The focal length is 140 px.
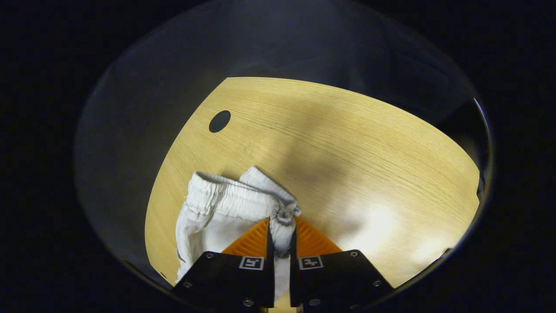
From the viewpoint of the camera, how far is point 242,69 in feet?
1.209

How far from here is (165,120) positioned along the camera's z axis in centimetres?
30.2

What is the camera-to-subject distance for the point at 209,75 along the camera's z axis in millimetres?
337

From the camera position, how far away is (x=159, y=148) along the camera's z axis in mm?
320

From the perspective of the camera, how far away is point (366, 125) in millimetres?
145

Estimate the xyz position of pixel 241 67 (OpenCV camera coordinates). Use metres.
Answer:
(-0.120, -0.330, 0.360)

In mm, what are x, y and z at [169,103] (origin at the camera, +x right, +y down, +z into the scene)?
(-312, -174, 286)

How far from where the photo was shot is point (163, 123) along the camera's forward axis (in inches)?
11.85

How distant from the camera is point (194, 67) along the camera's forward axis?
275mm

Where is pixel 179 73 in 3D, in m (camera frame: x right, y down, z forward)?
(-0.274, -0.266, 0.248)

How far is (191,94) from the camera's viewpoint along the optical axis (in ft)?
1.093

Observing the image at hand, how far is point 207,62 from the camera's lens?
29.7 centimetres
